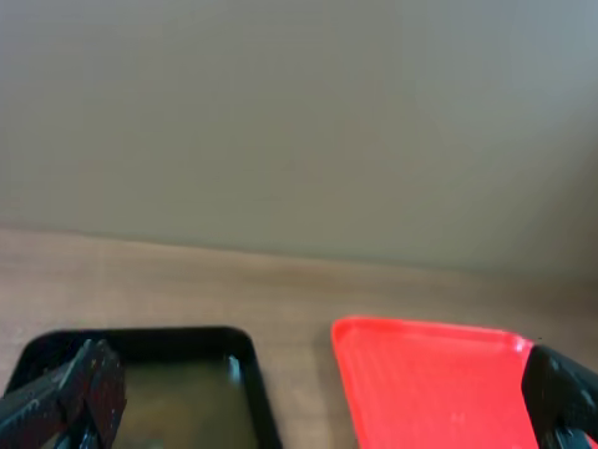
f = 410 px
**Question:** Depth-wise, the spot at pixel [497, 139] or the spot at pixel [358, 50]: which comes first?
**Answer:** the spot at pixel [358, 50]

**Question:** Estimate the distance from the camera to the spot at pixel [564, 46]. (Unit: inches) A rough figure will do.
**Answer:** approximately 24 inches

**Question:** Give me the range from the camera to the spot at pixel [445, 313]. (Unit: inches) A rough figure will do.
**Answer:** approximately 23 inches

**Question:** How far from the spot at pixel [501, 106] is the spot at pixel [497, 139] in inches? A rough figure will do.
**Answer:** approximately 2 inches

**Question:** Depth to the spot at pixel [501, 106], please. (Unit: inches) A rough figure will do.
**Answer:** approximately 25 inches

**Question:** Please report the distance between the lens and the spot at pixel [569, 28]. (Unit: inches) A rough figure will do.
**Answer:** approximately 24 inches

